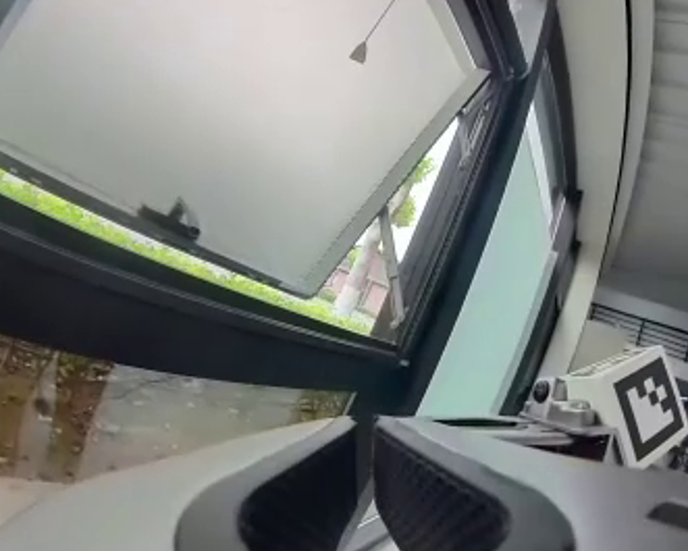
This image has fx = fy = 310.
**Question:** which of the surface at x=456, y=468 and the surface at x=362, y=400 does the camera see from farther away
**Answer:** the surface at x=362, y=400

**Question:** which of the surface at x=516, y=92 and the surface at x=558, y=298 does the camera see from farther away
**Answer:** the surface at x=558, y=298

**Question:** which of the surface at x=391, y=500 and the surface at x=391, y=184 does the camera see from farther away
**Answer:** the surface at x=391, y=184

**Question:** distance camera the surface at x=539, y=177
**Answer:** around 52.9 in

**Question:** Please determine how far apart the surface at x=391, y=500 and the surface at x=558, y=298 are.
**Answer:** around 121.1 in

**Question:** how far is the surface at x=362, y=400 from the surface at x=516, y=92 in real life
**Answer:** around 33.1 in

